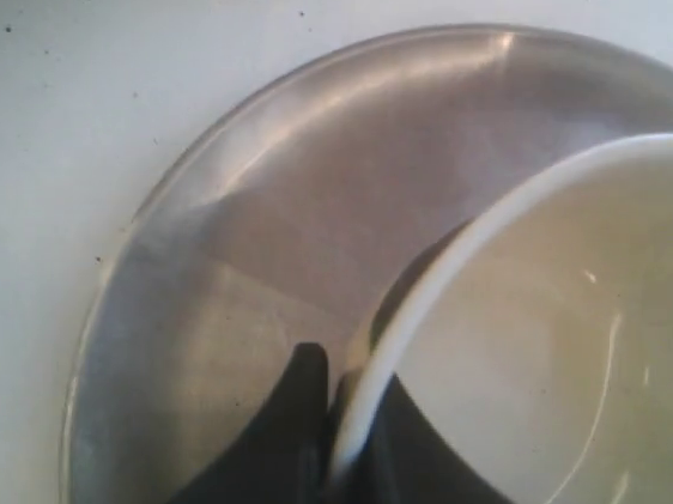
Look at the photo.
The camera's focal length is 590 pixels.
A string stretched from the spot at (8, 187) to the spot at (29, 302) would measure 3.6 cm.
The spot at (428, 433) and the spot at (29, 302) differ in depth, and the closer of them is the spot at (428, 433).
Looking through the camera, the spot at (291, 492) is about 6.9 cm away.
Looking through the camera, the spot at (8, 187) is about 17.8 cm away.
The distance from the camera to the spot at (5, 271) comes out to 17.1 cm.
